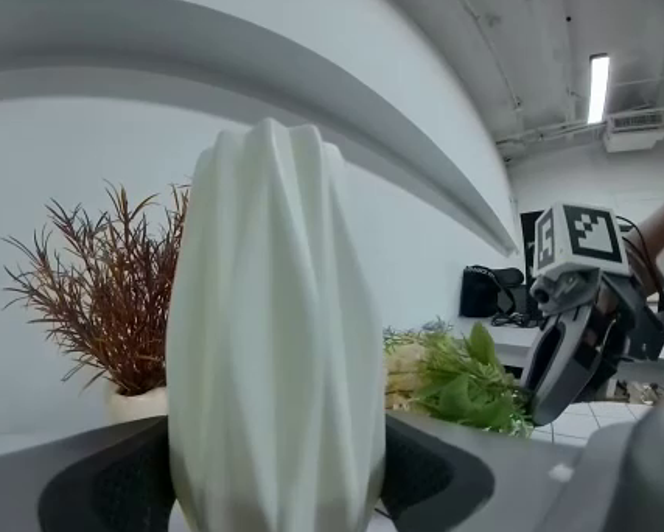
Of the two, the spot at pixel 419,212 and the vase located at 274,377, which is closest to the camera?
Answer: The vase located at 274,377.
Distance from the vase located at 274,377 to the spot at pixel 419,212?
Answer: I'd say 116.8 cm.
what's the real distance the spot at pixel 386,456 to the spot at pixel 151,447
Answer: Just about 8.6 cm.
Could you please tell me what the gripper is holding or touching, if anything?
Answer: The gripper is holding a tall white object with twisted, fluted sides that looks like a vase.
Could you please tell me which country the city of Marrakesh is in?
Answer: Morocco
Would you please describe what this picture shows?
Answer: A gripper's dark-padded jaws are around a tall white fluted object in a white-walled room, with a reddish-brown plant in a pale pot, some green foliage, and another hand-held device bearing black-and-white square markers nearby.
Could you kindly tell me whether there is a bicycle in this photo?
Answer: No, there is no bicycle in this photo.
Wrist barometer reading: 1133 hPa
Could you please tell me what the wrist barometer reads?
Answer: 1133 hPa
